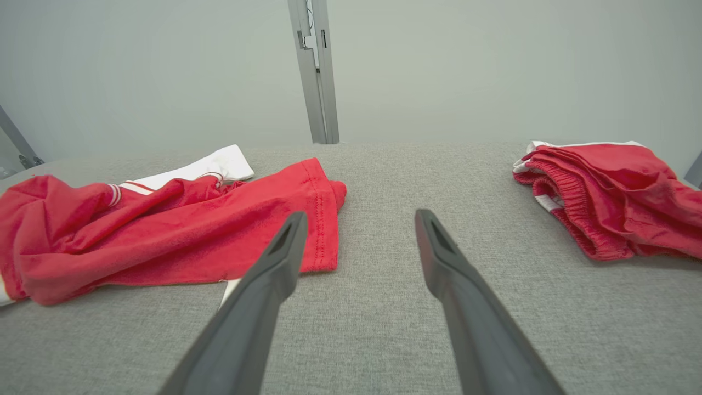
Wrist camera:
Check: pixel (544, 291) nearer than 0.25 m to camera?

Yes

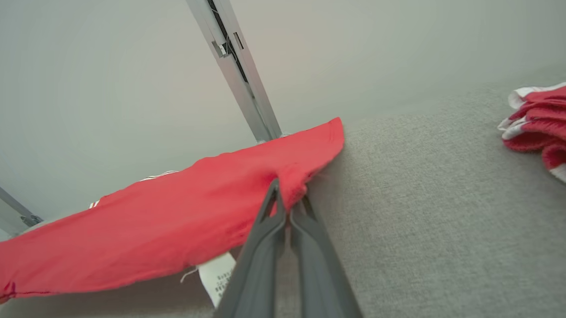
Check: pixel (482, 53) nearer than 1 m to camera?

Yes

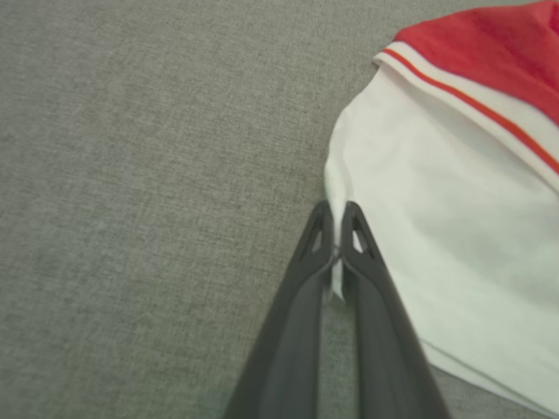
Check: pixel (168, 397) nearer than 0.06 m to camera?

No

